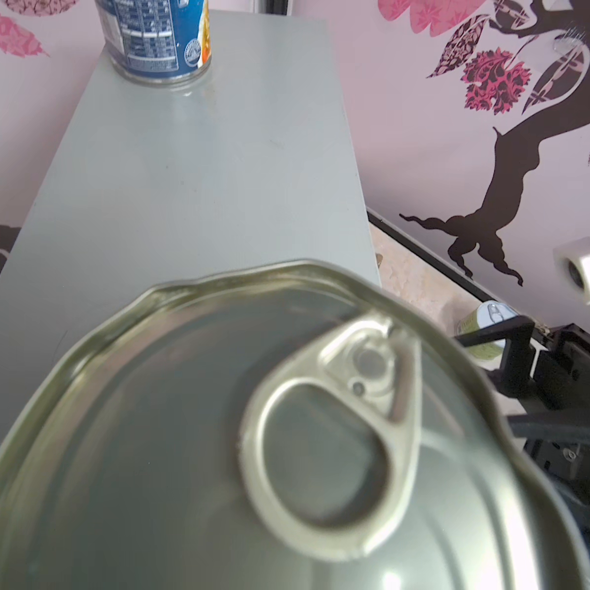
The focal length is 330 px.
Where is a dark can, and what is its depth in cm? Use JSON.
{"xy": [154, 31], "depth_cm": 23.4}
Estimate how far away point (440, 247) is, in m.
0.691
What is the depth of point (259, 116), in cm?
25.8
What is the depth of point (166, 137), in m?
0.238
